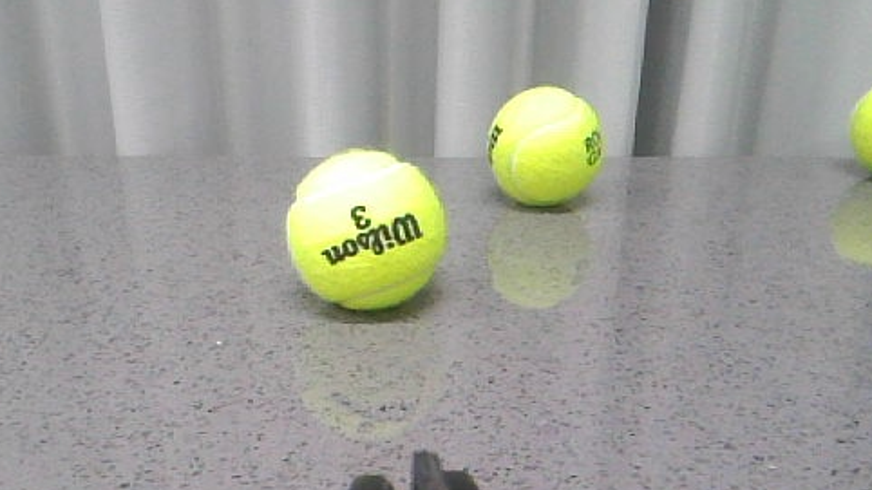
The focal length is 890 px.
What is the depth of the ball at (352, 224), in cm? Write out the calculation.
Physical size ≈ 6.3 cm
Endpoints: (296, 198), (437, 264)
Size in pixels = √((437 − 296)² + (264 − 198)²) = 156 px
Distance = focal length × physical size / size in pixels = 890 × 6.3 / 156 = 35.9 cm
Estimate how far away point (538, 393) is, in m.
0.317
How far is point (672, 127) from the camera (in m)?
0.645
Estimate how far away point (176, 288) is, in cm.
40.8
